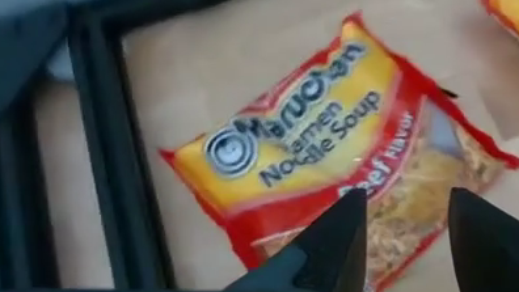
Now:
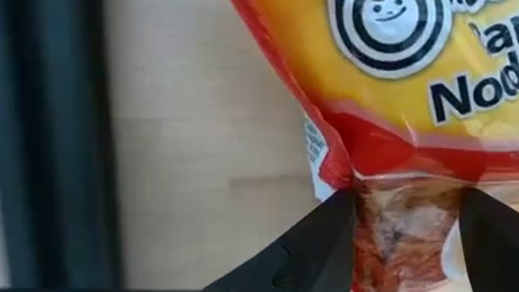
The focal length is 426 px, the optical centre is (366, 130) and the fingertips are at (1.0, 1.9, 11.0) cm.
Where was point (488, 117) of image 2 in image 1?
[295, 178]
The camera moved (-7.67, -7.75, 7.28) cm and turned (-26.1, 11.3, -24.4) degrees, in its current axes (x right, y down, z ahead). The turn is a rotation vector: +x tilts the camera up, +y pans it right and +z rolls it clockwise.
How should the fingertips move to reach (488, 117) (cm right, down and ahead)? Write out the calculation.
Match in image 1: (295, 178)
Lens distortion: small
Corrected for the turn = (295, 178) rotated by (26.1, -11.3, 24.4) degrees = (226, -79)
Shift in x = 226 - 488 = -262 px
Pixels from centre = 226 - 366 = -140 px
Depth = (focal length × move right - pixels from centre × move ahead) / shift = (426 × (-7.67) - (-140) × 7.28) / (-262) = (-3267.42 - (-1019.2)) / (-262) = -2248.22 / (-262) = 8.6 cm
Right of the camera = (x - centre x) × depth / focal length = (488 - 366) × 8.6 / 426 = 2.5 cm
Down from the camera = (y - centre y) × depth / focal length = (117 - 130) × 8.6 / 426 = -0.3 cm
Offset = (right, down, depth) - fingertips = (2.5, -0.3, 8.6) - (1.0, 1.9, 11.0) = (1.5, -2.2, -2.4) cm
Would the fingertips close on that exact spot? no
